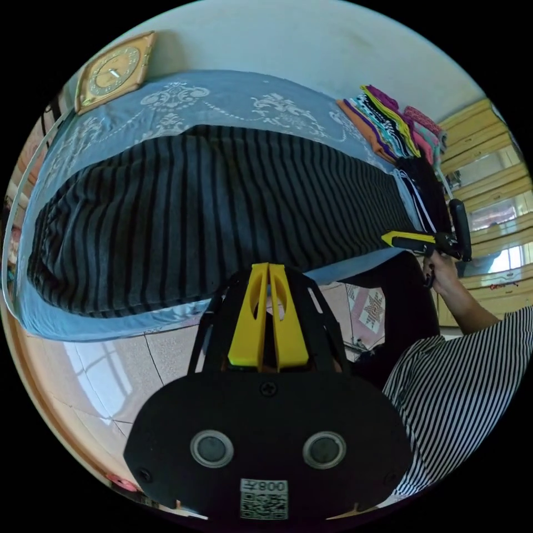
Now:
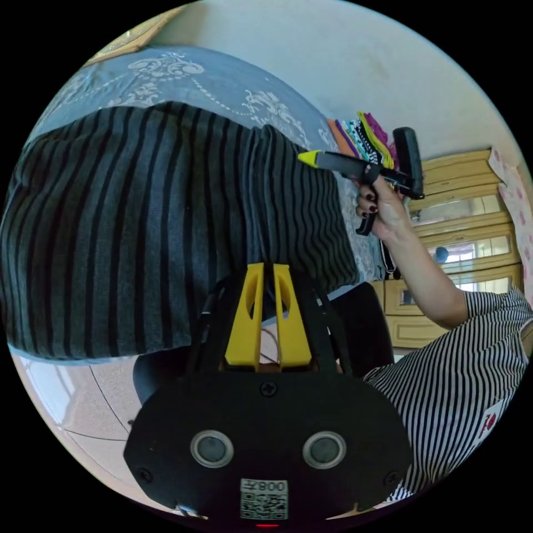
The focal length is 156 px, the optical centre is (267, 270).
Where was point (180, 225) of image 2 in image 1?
[227, 208]
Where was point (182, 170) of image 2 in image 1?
[220, 172]
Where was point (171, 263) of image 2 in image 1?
[224, 233]
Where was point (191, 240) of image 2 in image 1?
[236, 217]
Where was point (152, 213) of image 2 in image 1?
[206, 203]
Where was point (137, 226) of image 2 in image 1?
[197, 212]
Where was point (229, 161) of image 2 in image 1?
[254, 159]
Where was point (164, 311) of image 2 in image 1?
[221, 265]
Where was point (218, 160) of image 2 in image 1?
[245, 160]
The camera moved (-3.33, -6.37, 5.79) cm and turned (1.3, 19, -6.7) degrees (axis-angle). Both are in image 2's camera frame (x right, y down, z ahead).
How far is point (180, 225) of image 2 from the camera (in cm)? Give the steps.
Same point in image 1: (227, 208)
Lens distortion: too large to triangulate
Depth by eye ≈ 17.4 cm
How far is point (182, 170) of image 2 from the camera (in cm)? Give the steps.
Same point in image 1: (220, 172)
Lens distortion: too large to triangulate
Depth by eye ≈ 16.8 cm
